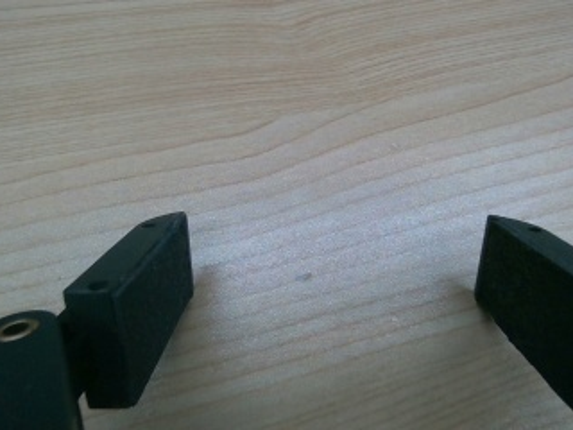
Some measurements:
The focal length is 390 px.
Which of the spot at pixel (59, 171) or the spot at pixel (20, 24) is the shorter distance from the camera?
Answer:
The spot at pixel (59, 171)
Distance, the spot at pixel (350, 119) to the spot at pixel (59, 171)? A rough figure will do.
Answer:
4 in
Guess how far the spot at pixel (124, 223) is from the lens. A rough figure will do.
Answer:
5 in
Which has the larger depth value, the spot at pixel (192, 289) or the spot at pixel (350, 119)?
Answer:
The spot at pixel (350, 119)
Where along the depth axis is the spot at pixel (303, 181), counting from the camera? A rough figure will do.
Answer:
5 in
